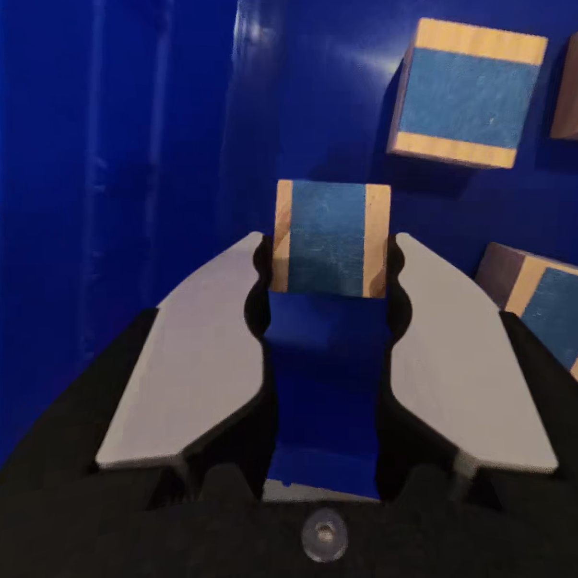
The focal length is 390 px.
What's the distance between the striped cube near <330, 238> and the blue bin near <168, 56>?
Roughly 74 millimetres in a straight line.
Checking: how far is the surface at <93, 6> from my camera right now?
90 millimetres, roughly.
the blue bin near <168, 56> further than 60 millimetres from cam
(Y/N)
Y
Need the camera-distance difference: the striped cube near <330, 238> minus the surface at <428, 550>.
Around 76 millimetres, I think.
Find which of the surface at <200, 28> and the surface at <38, 36> lies farther from the camera.
The surface at <200, 28>, I'd say.
More than 300 millimetres between the camera and the surface at <120, 172>? (Y/N)
N
How much is the distance from the surface at <120, 172> to the surface at <303, 384>?
Close to 122 millimetres.
